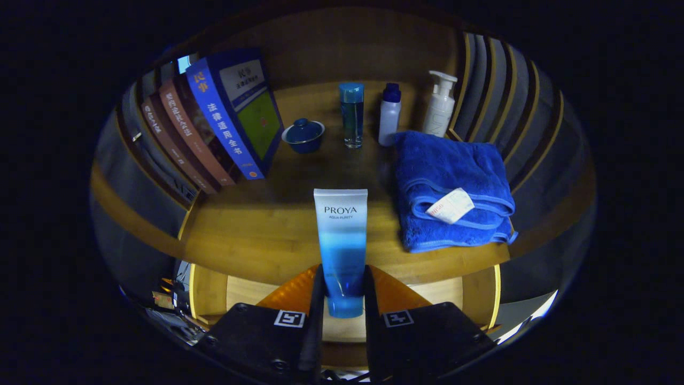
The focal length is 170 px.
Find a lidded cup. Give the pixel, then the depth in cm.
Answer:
(303, 135), 26.6 cm

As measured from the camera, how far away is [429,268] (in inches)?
7.14

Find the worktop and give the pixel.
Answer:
(256,236)

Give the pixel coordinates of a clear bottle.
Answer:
(352, 115)

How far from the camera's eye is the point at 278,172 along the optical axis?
29.2 cm

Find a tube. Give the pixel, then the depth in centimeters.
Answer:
[342, 240], 10.2 centimeters

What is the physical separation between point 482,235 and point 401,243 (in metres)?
0.106

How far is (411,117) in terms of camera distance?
1.105 feet

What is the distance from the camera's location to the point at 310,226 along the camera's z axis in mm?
226

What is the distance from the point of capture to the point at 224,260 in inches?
7.70

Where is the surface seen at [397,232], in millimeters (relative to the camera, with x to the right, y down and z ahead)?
(65, 49, 214)

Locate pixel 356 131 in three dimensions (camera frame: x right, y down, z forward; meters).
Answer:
(0.018, -0.135, 0.283)

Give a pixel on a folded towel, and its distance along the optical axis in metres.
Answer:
(452, 184), 0.169 metres

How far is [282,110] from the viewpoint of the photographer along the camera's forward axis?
0.316 metres

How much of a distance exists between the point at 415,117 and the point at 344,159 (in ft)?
0.682

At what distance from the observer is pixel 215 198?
26.5 cm

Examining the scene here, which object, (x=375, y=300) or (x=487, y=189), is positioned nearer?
(x=375, y=300)

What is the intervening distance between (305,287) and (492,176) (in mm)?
251

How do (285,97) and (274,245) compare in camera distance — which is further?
(285,97)

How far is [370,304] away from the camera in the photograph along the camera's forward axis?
0.248 ft

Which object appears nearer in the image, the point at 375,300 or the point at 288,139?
the point at 375,300

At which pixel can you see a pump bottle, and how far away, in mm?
(441, 104), 211 mm

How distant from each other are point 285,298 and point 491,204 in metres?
0.227
